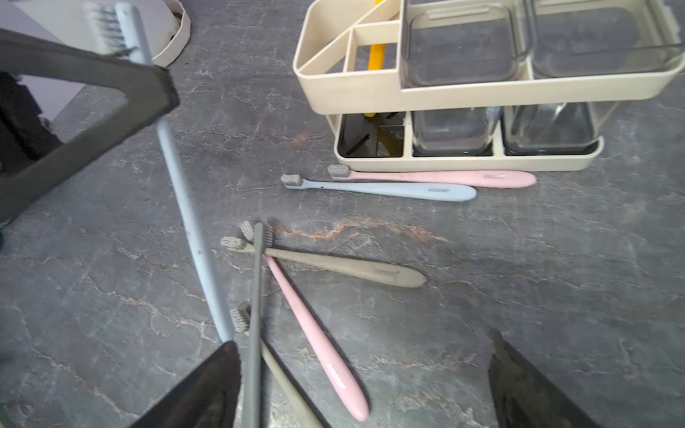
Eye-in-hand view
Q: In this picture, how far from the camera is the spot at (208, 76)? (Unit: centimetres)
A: 39.6 cm
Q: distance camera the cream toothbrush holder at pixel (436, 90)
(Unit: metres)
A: 0.170 m
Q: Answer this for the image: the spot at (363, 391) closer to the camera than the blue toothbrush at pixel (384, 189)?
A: Yes
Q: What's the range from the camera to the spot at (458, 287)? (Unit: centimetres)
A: 21.7 cm
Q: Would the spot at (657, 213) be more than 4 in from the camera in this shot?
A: Yes
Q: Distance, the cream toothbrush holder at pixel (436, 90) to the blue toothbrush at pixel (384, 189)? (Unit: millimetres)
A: 102 mm
